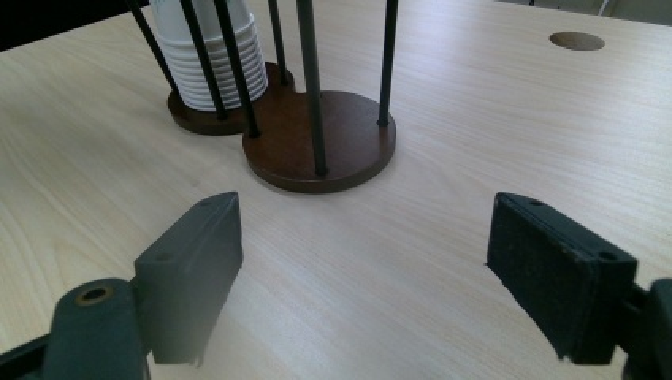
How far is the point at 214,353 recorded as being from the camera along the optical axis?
14.8 cm

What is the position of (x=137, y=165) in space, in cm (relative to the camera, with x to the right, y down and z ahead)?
(-14.1, -1.8, 24.4)

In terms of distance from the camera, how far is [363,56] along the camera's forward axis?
346 mm

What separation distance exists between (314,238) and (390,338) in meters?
0.065

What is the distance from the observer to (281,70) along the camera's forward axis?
0.285 meters

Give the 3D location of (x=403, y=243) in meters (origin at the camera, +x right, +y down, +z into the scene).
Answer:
(0.037, 0.028, 0.183)

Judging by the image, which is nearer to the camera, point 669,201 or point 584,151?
point 669,201

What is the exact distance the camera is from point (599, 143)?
23.0 cm

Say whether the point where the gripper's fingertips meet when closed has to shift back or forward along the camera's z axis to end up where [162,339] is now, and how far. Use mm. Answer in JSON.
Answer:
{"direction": "back", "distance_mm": 45}

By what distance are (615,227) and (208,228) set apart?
20.9cm

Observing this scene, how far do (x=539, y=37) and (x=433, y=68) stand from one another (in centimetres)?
13.6

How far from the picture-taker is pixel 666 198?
193mm

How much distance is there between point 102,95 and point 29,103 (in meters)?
0.067

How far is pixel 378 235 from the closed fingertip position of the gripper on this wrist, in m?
0.078

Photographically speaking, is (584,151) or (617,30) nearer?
(584,151)

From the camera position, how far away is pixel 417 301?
0.522 ft

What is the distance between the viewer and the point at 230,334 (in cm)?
15.4

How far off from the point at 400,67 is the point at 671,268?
244 millimetres

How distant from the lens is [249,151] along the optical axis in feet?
0.754

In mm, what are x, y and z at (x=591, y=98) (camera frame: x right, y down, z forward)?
(203, -72, 269)

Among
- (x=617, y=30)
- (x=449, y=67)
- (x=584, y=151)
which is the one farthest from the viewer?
(x=617, y=30)

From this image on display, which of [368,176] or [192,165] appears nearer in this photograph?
[368,176]

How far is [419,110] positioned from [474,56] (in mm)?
116

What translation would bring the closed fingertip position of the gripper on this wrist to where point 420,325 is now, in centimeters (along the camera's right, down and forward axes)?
(2.9, 5.1, 3.9)

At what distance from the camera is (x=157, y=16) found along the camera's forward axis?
0.227 meters

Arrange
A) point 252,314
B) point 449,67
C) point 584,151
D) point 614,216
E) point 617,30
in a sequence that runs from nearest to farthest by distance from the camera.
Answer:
point 252,314 → point 614,216 → point 584,151 → point 449,67 → point 617,30

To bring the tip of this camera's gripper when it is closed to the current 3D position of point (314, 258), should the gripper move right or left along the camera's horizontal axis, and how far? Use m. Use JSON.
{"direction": "left", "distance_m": 0.019}
